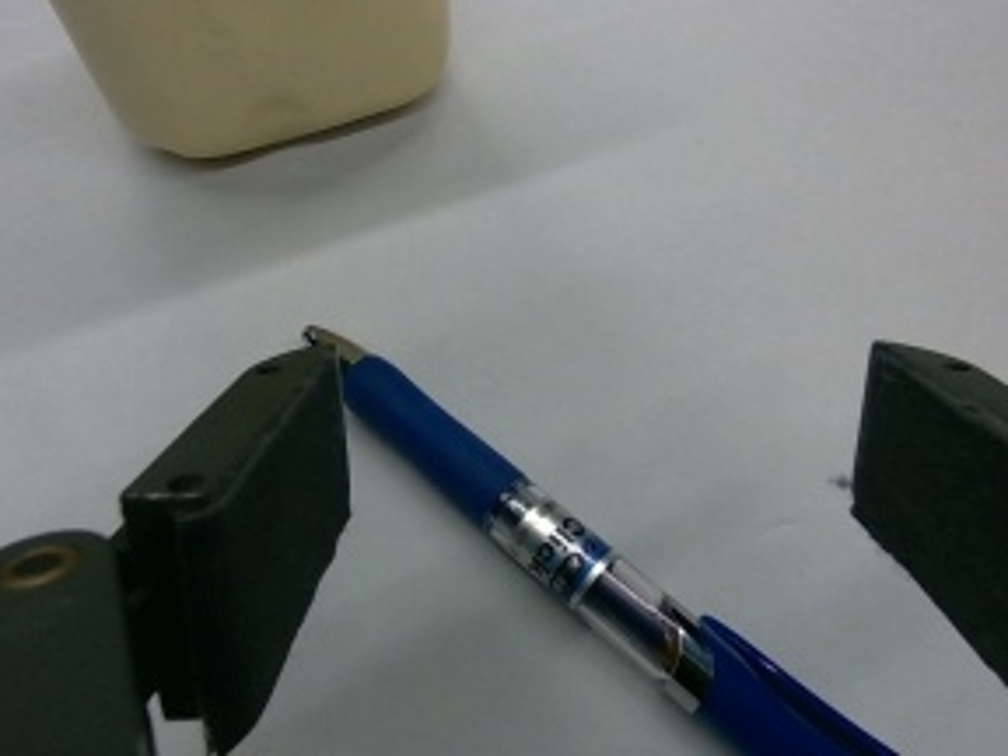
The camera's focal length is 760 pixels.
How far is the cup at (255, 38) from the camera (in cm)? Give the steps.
True span ≈ 8.0 cm
Edge pixels: (71, 38), (446, 38)
Span in the image = 446 - 71 = 375 px
Depth = focal length · true span / span in the image = 760 · 8.0 / 375 = 16.2 cm
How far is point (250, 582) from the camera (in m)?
0.068
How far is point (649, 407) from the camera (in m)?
0.150
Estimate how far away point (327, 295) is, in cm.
16.4
